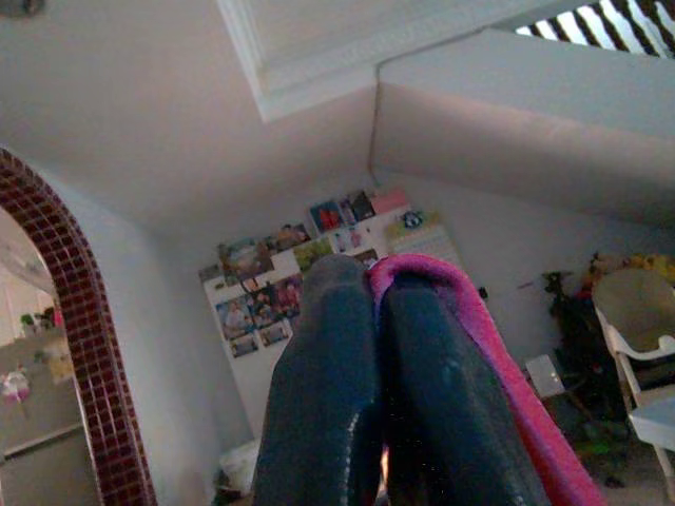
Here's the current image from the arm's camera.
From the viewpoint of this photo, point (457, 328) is 6.9 centimeters away.
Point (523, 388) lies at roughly 7.1 centimeters from the camera.
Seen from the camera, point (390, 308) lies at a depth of 7.1 centimeters.
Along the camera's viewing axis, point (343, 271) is 7.9 centimeters out.
